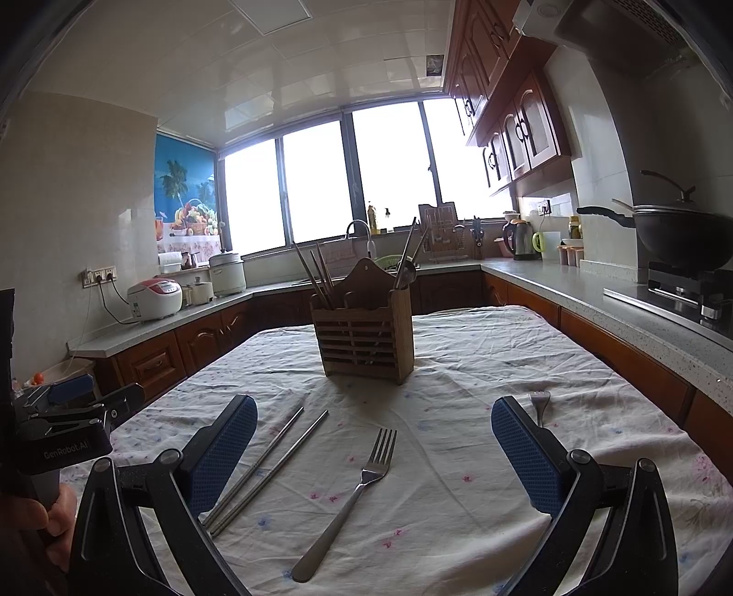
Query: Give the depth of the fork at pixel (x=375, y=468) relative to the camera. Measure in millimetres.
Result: Around 239 mm.
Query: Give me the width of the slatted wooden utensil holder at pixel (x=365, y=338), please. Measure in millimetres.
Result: 156 mm wide.
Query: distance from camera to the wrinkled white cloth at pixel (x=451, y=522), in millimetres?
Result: That's 162 mm.
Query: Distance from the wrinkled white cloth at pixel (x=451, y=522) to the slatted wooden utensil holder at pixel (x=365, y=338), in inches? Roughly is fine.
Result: Straight line: 11 in.
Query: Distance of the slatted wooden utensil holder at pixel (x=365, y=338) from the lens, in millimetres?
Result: 413 mm or so.
